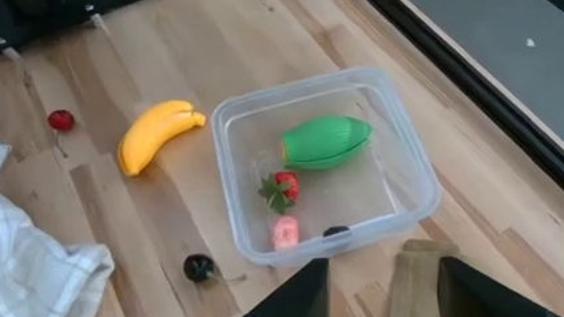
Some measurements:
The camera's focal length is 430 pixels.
Question: If the hand keeps moving straight where it points, how far until the fingertips are level with the red strawberry located at (284, 189) in centimetres?
Answer: 27.6 cm

Question: How far apart sideways are the gripper tips and the red strawberry located at (284, 189), and in what direction in centimetres?
Answer: 6.9 cm left

